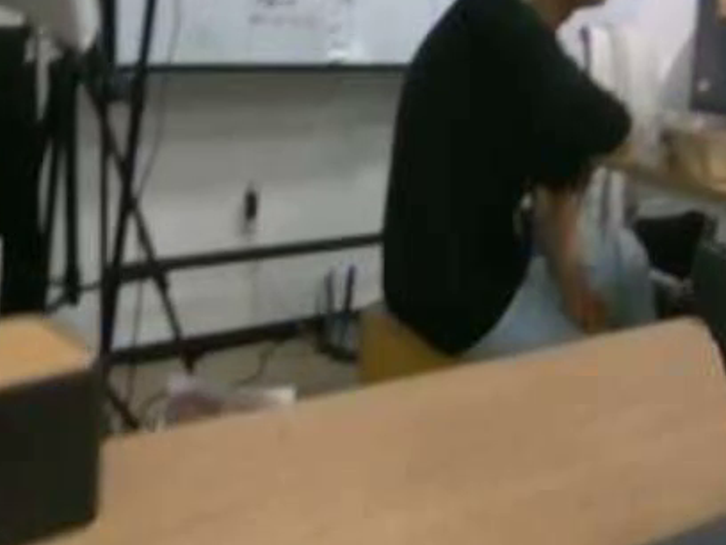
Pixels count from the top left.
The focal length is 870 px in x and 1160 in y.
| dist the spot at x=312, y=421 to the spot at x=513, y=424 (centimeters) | 16 |
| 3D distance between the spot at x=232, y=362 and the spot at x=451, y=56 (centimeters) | 137 |
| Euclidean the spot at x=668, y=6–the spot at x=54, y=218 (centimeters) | 255 |
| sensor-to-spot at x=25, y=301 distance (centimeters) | 224 |
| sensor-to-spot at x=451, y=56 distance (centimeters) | 178 |
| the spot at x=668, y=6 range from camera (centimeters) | 361 |
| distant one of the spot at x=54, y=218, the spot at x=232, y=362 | spot at x=232, y=362 |
